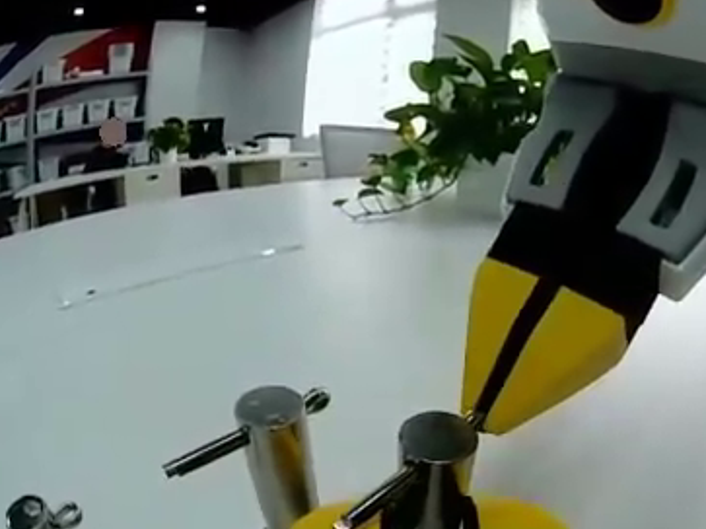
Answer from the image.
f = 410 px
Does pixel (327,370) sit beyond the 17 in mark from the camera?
No

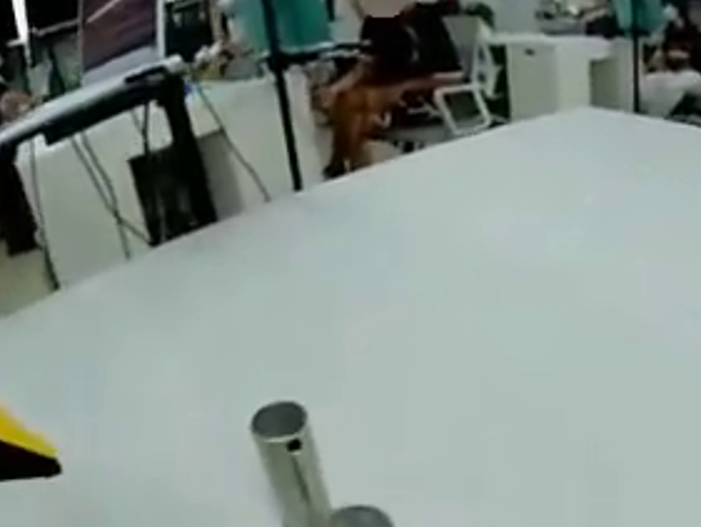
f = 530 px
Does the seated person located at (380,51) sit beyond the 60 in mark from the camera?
Yes

